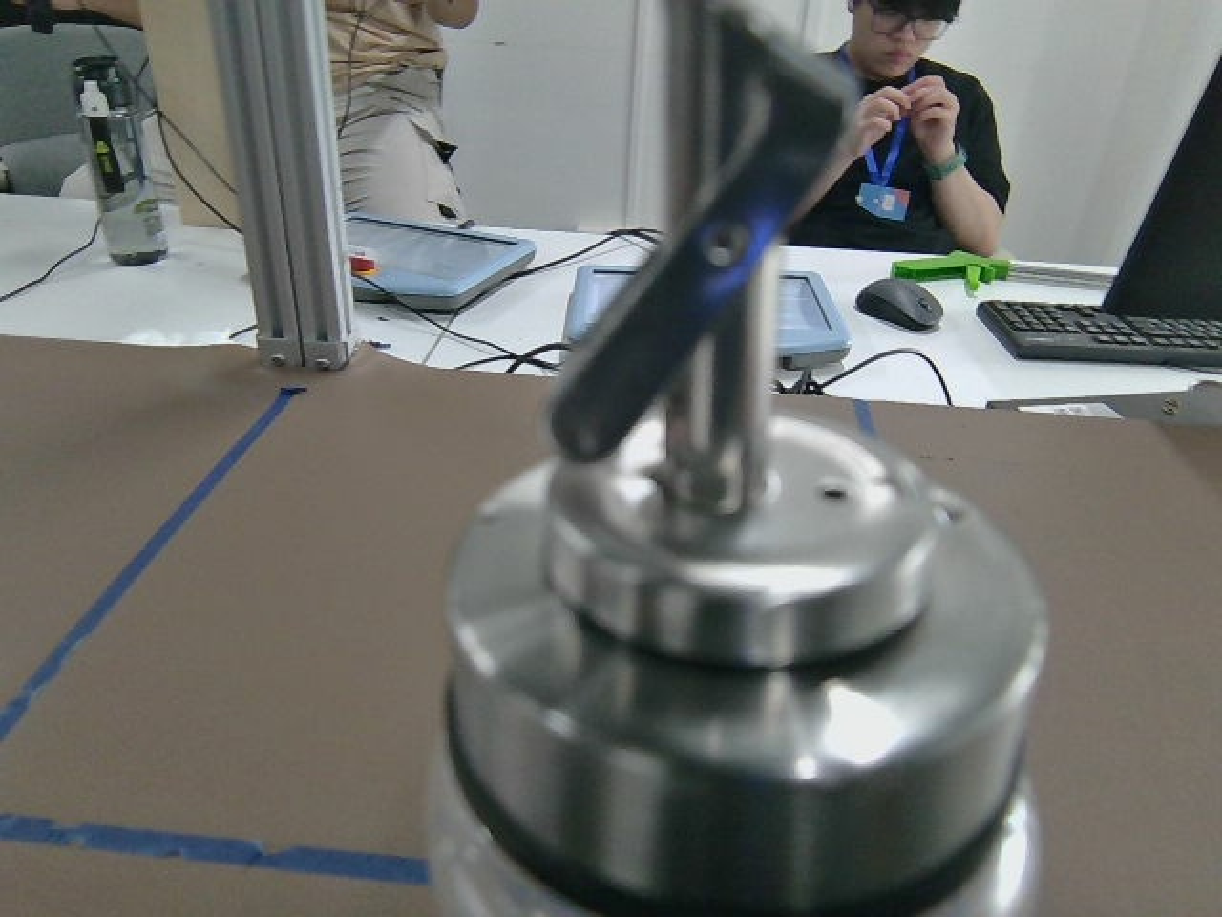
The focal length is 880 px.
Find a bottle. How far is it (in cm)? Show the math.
Location: (128, 211)
Edge pixels: (95, 57), (140, 262)
Apparent size = sqrt((140 - 95)**2 + (262 - 57)**2) = 210 px
True size ~ 23.9 cm
Distance from the camera = focal length * true size / apparent size = 880 * 23.9 / 210 = 100.2 cm
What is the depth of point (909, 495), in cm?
17.5
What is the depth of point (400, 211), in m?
1.427
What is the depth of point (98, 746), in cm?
35.4
